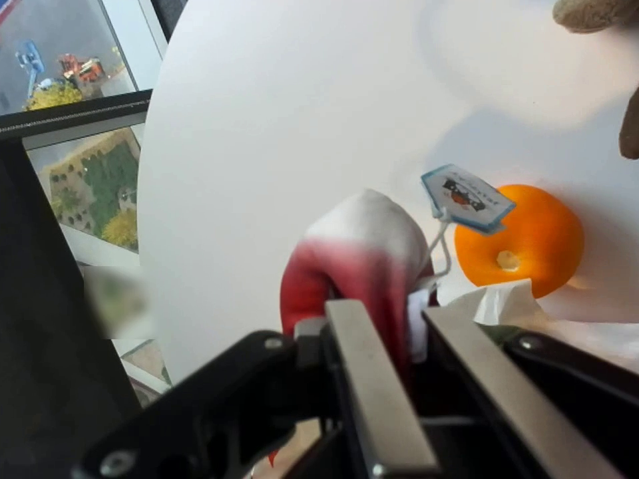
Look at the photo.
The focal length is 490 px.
Between pixel (401, 239) and pixel (14, 406), the one closer to the camera is pixel (401, 239).
Pixel (14, 406) and pixel (67, 421) are 12.2 centimetres apart.
The distance from the camera to pixel (448, 72) is 34.4 centimetres.
Comparing pixel (67, 421) with pixel (281, 195), the object at greater depth is pixel (67, 421).
